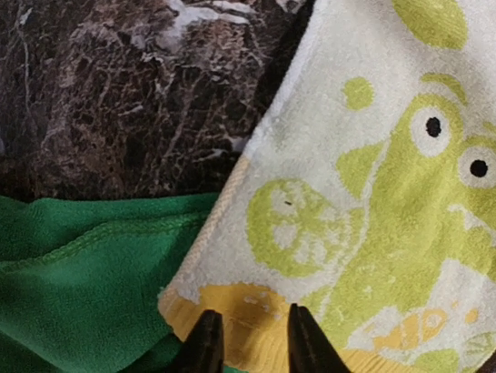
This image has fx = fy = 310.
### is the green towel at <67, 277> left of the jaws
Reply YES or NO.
YES

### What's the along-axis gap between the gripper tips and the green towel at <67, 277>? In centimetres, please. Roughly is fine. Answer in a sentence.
The axial distance from the jaws to the green towel at <67, 277> is 1 centimetre.

